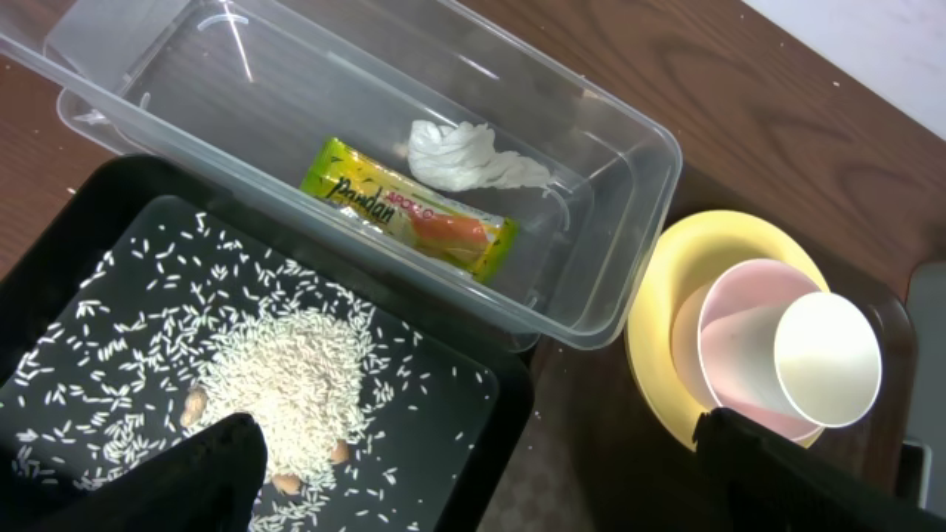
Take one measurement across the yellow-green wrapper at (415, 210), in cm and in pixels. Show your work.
Real span: about 13.2 cm
Endpoints: (316, 161), (504, 255)
Span in the image = sqrt((504 - 316)^2 + (255 - 161)^2) = 210 px
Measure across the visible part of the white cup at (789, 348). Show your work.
Real span: about 6.5 cm
Endpoints: (778, 305), (807, 419)
Span in the image = sqrt((807 - 778)^2 + (419 - 305)^2) = 118 px
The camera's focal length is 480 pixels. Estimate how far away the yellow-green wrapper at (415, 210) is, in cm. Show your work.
Distance = focal length * real span / span in the image = 480 * 13.2 / 210 = 30.2 cm
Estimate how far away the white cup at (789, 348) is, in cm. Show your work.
Distance = focal length * real span / span in the image = 480 * 6.5 / 118 = 26.4 cm
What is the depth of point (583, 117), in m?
0.275
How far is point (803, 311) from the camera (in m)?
0.278
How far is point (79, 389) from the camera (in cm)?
26.1
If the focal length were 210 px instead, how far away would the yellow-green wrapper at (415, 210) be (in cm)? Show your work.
Distance = focal length * real span / span in the image = 210 * 13.2 / 210 = 13.2 cm
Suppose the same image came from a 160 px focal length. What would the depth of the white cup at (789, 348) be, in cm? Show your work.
Distance = focal length * real span / span in the image = 160 * 6.5 / 118 = 8.8 cm
